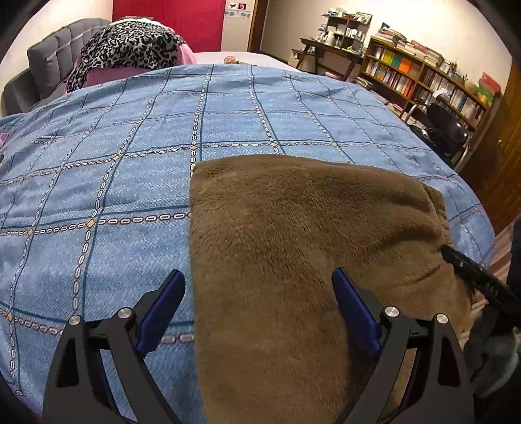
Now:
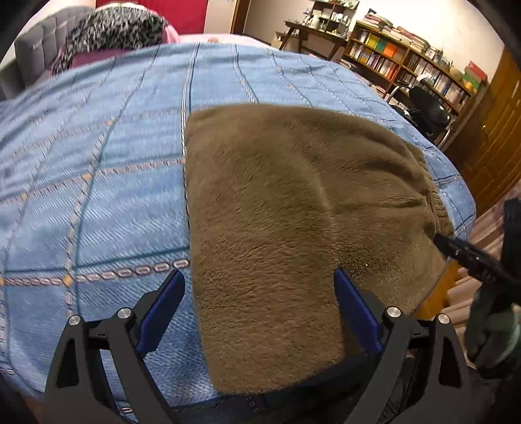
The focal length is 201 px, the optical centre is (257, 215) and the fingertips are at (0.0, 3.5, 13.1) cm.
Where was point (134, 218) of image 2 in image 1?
[138, 282]
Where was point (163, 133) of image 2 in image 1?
[170, 176]
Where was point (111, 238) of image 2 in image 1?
[116, 302]
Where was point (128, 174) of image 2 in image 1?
[132, 226]
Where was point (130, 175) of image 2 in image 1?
[134, 228]
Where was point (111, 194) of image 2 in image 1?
[115, 248]
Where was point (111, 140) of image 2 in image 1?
[115, 180]
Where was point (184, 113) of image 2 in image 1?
[193, 151]
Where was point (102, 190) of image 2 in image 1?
[106, 242]
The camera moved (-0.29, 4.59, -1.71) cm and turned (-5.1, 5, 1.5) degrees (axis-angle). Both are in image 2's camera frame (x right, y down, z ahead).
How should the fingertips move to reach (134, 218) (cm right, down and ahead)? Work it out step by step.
Same point in image 1: (138, 282)
Lens distortion: too large to triangulate
Depth by eye ≈ 15.8 cm
Right of the camera ≈ -11.2 cm
Down from the camera ≈ 0.2 cm
From the fingertips = (right, down, depth) − fingertips = (-11.2, 0.2, 15.8) − (0.0, 3.5, 13.1) = (-11.2, -3.3, 2.7) cm
Between the fingers? no
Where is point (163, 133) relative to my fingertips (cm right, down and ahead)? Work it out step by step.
Same point in image 1: (170, 176)
Lens distortion: too large to triangulate
Depth by eye ≈ 23.9 cm
Right of the camera ≈ -13.1 cm
Down from the camera ≈ -11.4 cm
From the fingertips = (right, down, depth) − fingertips = (-13.1, -11.4, 23.9) − (0.0, 3.5, 13.1) = (-13.1, -14.9, 10.8) cm
Between the fingers? no
